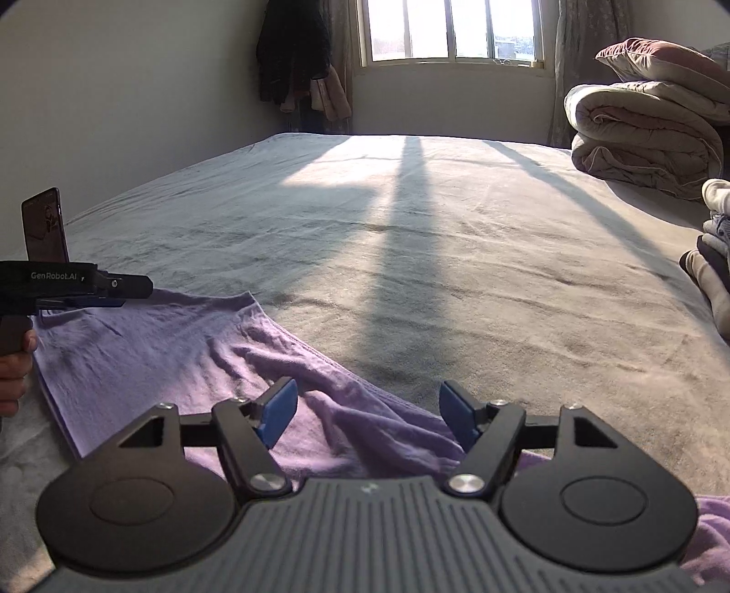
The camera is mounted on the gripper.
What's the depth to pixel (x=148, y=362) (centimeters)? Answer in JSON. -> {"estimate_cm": 22.2}
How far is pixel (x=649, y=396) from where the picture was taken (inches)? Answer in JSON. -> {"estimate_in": 6.3}
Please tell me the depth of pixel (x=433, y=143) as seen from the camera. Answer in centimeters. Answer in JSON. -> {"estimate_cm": 113.8}
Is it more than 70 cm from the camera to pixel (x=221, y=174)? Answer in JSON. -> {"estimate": true}
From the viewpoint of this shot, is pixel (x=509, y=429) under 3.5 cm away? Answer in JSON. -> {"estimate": false}
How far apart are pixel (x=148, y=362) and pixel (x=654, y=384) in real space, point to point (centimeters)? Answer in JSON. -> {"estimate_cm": 37.3}
